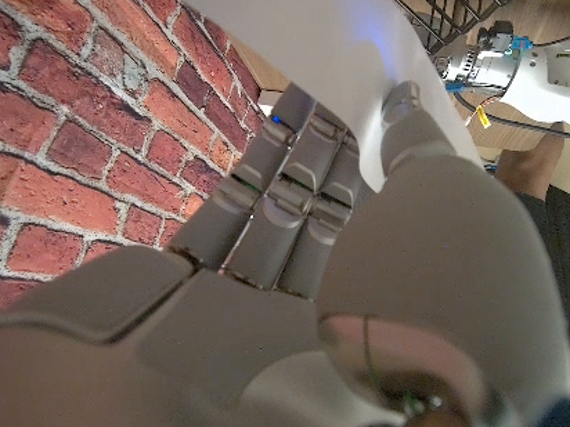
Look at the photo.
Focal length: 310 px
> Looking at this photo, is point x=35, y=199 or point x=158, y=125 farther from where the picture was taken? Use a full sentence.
Of the pair point x=35, y=199 and point x=158, y=125, the one farther out is point x=158, y=125.
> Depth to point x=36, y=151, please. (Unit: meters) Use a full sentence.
From the viewpoint of this photo, point x=36, y=151 is 0.453 m away.
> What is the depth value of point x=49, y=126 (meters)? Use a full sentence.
The scene depth at point x=49, y=126 is 0.458 m.
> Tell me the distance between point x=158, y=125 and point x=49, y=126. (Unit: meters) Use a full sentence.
The segment joining point x=158, y=125 and point x=49, y=126 has a length of 0.179 m.
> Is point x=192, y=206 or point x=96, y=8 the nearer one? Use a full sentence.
Looking at point x=192, y=206 and point x=96, y=8, what sits nearer the lens is point x=96, y=8.
